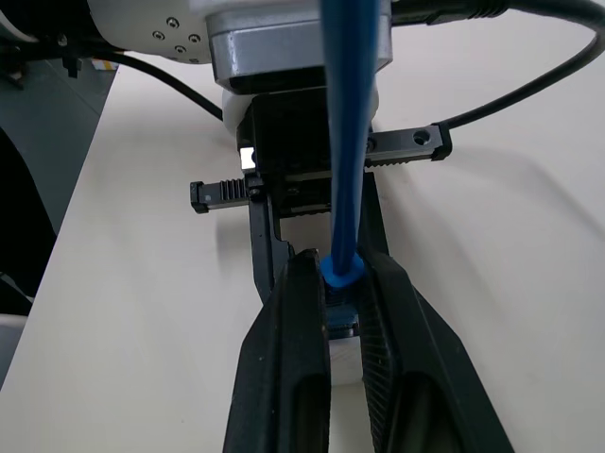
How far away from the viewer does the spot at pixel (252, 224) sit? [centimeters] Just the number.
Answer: 12.9
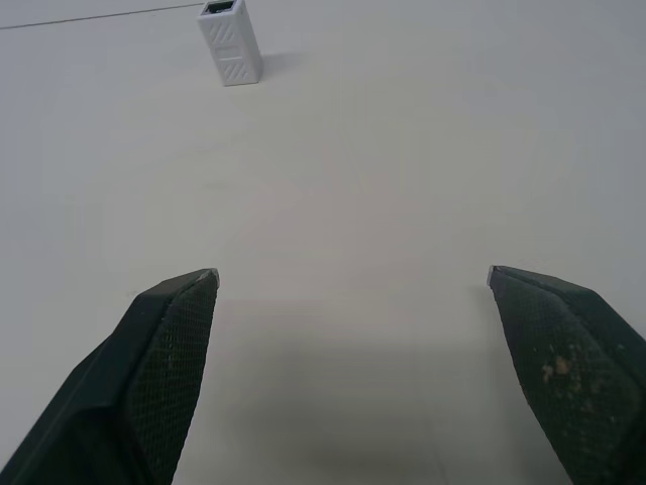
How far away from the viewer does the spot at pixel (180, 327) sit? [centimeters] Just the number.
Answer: 7.4
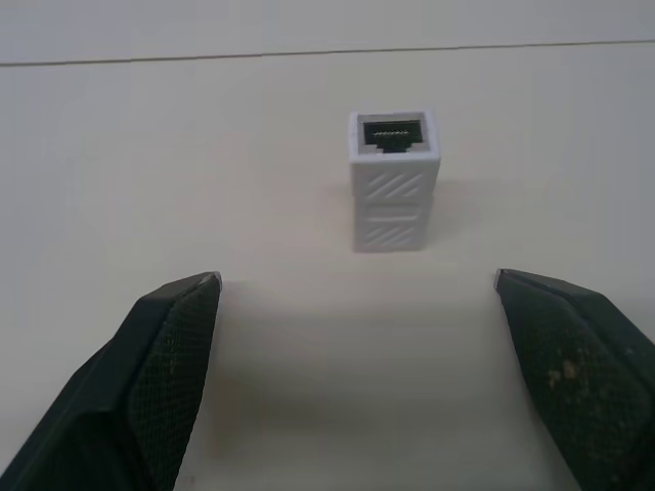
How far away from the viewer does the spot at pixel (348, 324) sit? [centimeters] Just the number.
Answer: 9.8
